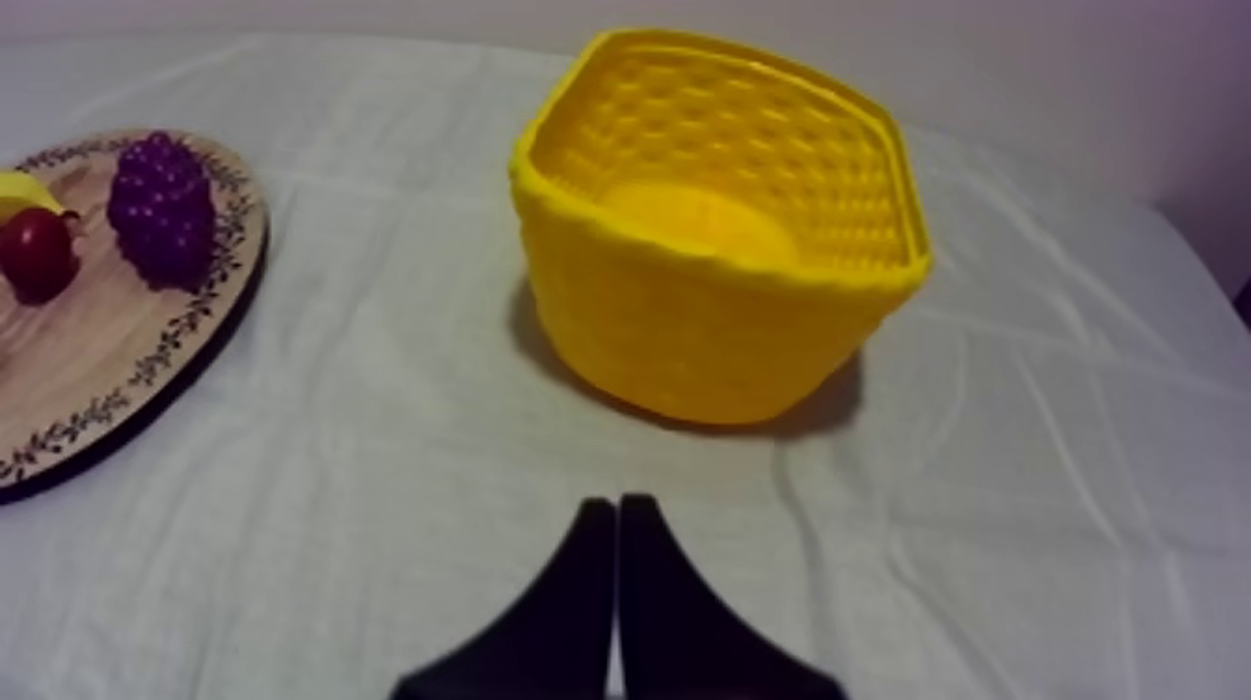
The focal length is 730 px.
**Would a person carrying the yellow basket @ (697, 295) over to the small red fruit @ (36, 239) have to move it toward the right or the left side of the photo?**
left

**Is the yellow basket @ (697, 295) too wide for the fingers, given they open to 70 millimetres? Reply YES or NO.**
YES

**To reach the wooden board @ (97, 349), which way would the yellow basket @ (697, 295) need to slide across the image, right or left?**
left

